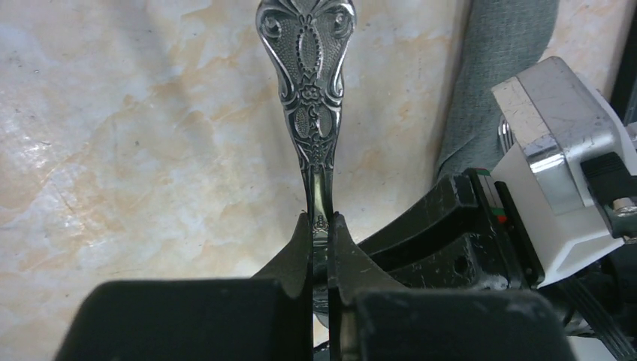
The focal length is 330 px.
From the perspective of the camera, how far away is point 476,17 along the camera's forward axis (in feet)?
0.777

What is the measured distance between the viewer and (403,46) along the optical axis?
240mm

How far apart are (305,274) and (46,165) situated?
187mm

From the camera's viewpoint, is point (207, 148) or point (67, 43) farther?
point (207, 148)

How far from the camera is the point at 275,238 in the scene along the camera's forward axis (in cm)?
26.0

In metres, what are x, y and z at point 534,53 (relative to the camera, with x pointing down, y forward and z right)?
(-0.097, 0.247, 0.162)

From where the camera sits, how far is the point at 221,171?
223 millimetres

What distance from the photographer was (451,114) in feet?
0.875

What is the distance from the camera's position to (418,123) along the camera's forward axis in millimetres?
271

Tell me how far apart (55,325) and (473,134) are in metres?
0.333

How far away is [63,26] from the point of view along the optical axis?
164 millimetres

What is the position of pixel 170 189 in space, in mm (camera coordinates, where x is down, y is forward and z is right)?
(6, 214, -102)

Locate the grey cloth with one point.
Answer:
(496, 79)

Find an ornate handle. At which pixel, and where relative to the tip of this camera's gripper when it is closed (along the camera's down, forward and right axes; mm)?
(309, 90), offset (-46, -52, -4)

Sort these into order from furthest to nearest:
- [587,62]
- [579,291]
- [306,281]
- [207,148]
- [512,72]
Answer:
1. [587,62]
2. [512,72]
3. [207,148]
4. [579,291]
5. [306,281]

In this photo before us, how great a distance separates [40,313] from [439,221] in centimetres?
25.8

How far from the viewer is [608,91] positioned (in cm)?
35.1

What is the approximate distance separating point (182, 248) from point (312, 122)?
176 mm

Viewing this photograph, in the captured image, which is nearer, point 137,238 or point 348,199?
point 137,238
